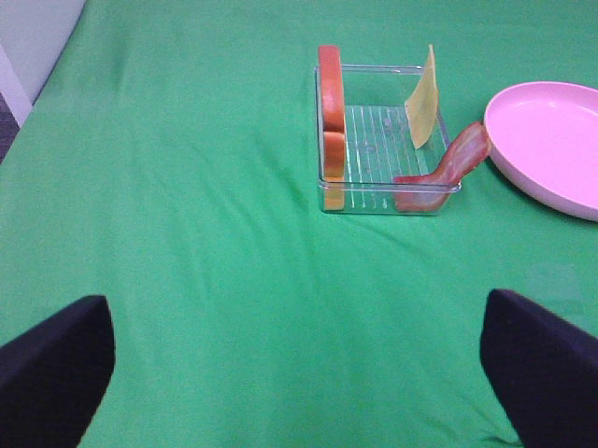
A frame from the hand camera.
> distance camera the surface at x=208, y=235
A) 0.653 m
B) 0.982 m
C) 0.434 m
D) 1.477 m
C
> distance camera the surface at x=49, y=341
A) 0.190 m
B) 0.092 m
B
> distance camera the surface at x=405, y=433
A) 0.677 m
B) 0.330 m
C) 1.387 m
B
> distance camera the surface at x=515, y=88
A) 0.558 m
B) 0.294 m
A
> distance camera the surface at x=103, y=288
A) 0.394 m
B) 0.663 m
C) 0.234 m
A
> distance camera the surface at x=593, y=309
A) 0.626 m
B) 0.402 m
B
